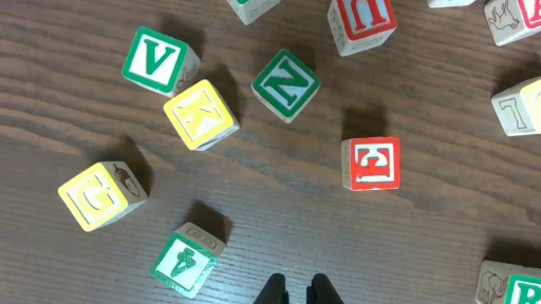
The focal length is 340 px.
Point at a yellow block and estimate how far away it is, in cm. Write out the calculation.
Pixel: (198, 112)
Opposite edges: (183, 91), (214, 138)
Apparent size = sqrt((214 - 183)^2 + (138 - 91)^2) = 56 px
True size ≈ 3.1 cm
Depth = focal length * true size / apparent size = 340 * 3.1 / 56 = 18.8 cm
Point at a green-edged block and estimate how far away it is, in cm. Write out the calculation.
Pixel: (286, 83)
Opposite edges: (267, 106), (305, 64)
Apparent size = sqrt((305 - 267)^2 + (106 - 64)^2) = 57 px
True size ≈ 3.2 cm
Depth = focal length * true size / apparent size = 340 * 3.2 / 57 = 19.1 cm
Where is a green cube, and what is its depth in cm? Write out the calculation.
Pixel: (162, 64)
Opposite edges: (151, 89), (172, 38)
Apparent size = sqrt((172 - 151)^2 + (89 - 38)^2) = 55 px
True size ≈ 3.1 cm
Depth = focal length * true size / apparent size = 340 * 3.1 / 55 = 19.2 cm
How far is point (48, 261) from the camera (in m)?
0.223
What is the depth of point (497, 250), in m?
0.235
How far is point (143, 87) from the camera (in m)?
0.200
